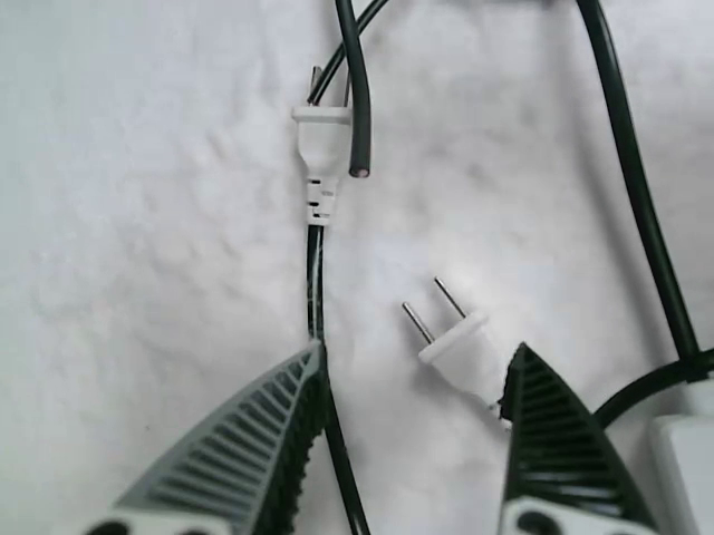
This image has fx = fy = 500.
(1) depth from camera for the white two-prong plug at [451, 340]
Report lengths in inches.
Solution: around 5.9 inches
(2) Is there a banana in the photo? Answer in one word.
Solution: No
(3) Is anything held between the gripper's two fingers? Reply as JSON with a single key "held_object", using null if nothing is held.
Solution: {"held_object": null}
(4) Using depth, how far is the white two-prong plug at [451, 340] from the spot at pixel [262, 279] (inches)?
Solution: around 2.6 inches
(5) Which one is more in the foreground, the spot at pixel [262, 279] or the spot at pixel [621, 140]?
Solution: the spot at pixel [621, 140]
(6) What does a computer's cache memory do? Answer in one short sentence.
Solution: It stores frequently used data so the processor can reach it quickly.
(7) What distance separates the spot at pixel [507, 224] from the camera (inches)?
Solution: around 5.9 inches
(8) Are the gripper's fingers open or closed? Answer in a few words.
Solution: The fingers are open.
